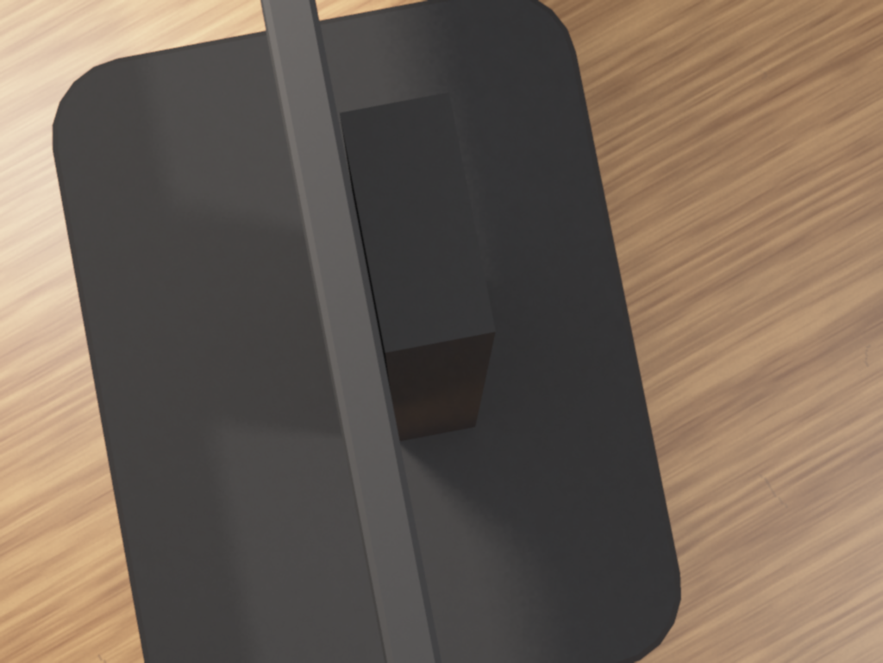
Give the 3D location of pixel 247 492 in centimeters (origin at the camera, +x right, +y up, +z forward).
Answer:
(-6.1, -5.0, 91.3)

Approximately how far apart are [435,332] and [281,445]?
27.4 centimetres

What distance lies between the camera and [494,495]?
91.4 cm

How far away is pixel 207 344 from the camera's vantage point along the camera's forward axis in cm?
91.9

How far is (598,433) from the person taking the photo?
91.6 cm

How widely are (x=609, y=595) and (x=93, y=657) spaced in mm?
163

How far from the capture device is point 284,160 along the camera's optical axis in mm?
925

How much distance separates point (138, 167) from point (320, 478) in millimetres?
114

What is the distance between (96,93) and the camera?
0.93 meters

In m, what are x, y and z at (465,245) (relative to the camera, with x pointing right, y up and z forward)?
(0.005, 0.019, 0.650)

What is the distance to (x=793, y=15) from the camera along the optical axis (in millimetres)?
941

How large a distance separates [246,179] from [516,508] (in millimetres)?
135

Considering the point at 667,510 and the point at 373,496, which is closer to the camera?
the point at 373,496

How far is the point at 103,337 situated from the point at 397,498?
1.613 feet

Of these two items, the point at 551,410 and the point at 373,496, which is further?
the point at 551,410

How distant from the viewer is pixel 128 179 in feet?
3.03

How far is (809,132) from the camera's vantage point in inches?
36.89

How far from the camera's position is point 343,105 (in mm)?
927

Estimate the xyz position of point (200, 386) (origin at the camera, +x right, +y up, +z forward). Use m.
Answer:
(-0.076, -0.017, 0.917)

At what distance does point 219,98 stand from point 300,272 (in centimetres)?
6.1
